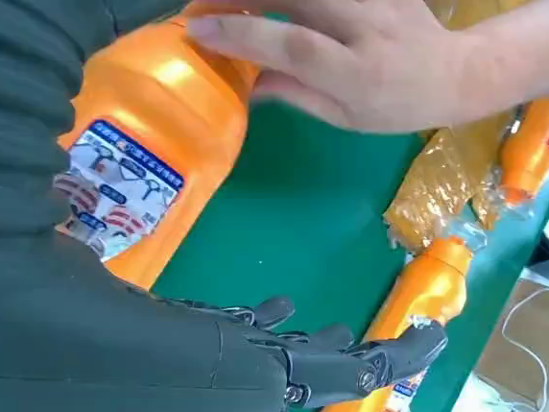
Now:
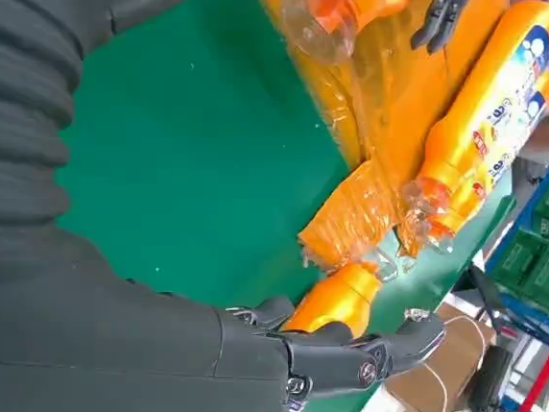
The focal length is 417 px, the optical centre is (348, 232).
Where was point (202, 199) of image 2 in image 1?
[294, 185]
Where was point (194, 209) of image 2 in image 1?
[288, 197]
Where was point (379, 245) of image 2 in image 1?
[459, 218]
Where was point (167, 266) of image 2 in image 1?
[270, 258]
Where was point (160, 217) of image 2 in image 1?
[260, 207]
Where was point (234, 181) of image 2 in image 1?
[321, 165]
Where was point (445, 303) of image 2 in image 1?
[523, 279]
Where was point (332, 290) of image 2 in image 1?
[425, 267]
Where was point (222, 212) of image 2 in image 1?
[313, 198]
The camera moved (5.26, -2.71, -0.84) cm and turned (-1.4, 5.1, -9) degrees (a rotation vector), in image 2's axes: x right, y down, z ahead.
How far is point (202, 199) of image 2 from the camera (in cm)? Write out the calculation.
Same point in image 1: (294, 185)
Lens distortion: small
Corrected for the turn = (294, 185) rotated by (1.4, -5.1, 9) degrees = (265, 163)
Disparity in x = 265 - 202 = 63 px
Pixels from centre = 265 - 348 = -83 px
Depth = (focal length · move right - pixels from centre · move ahead) / disparity = (417 · 5.26 - (-83) · (-0.84)) / 63 = (2193.42 - 69.72) / 63 = 2123.7 / 63 = 33.7 cm
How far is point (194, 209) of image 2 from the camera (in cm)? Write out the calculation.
Same point in image 1: (288, 197)
Lens distortion: small
Corrected for the turn = (288, 197) rotated by (1.4, -5.1, 9) degrees = (257, 174)
Disparity in x = 257 - 194 = 63 px
Pixels from centre = 257 - 348 = -91 px
Depth = (focal length · move right - pixels from centre · move ahead) / disparity = (417 · 5.26 - (-91) · (-0.84)) / 63 = (2193.42 - 76.44) / 63 = 2116.98 / 63 = 33.6 cm
